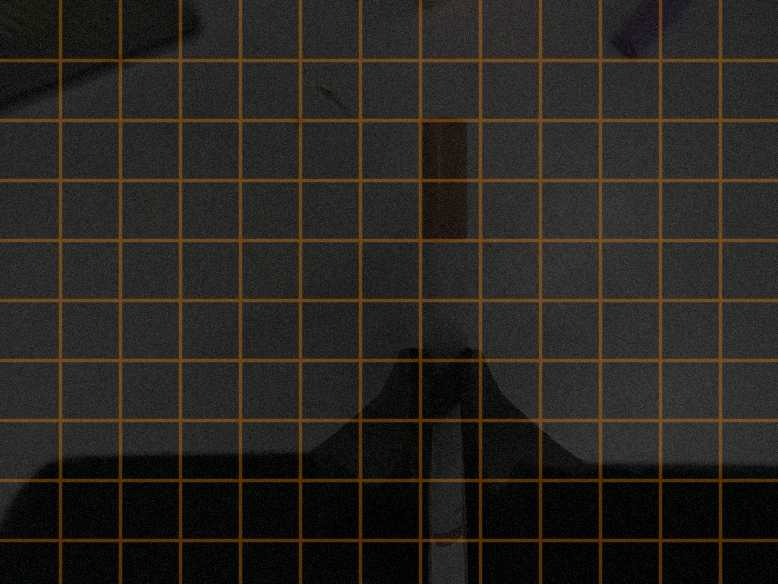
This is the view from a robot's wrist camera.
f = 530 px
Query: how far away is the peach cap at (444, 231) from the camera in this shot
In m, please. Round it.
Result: 0.13 metres.
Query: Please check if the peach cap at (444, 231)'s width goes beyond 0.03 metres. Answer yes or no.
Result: No.
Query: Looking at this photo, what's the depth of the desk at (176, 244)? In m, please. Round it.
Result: 0.21 metres.
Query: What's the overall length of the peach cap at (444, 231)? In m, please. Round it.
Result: 0.03 metres.
